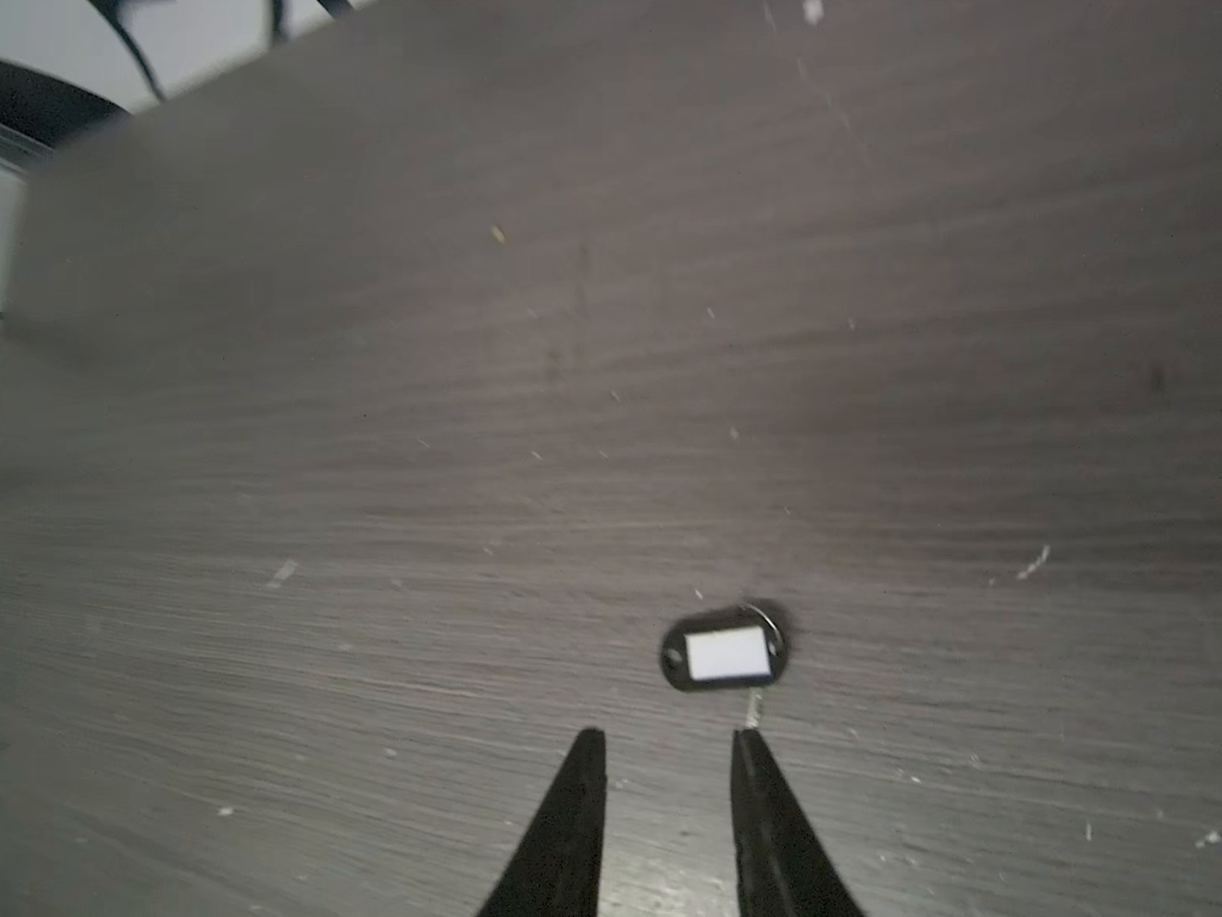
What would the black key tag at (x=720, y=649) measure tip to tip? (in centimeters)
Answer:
around 4.7 cm
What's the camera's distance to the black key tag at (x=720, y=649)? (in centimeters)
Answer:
around 18.5 cm
